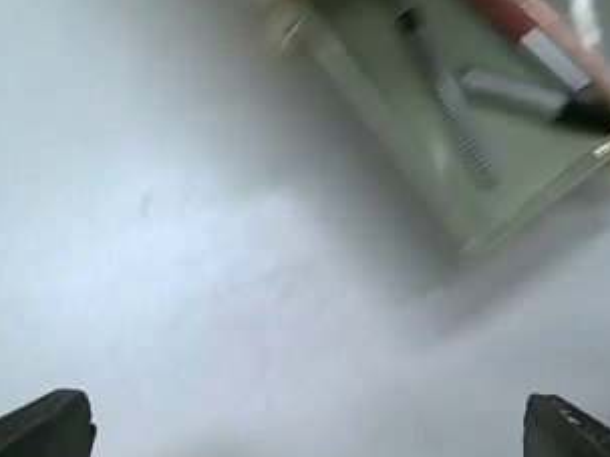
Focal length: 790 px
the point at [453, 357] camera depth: 15.2 inches
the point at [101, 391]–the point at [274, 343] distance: 3.3 inches
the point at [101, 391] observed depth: 14.3 inches
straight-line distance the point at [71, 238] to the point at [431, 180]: 7.1 inches
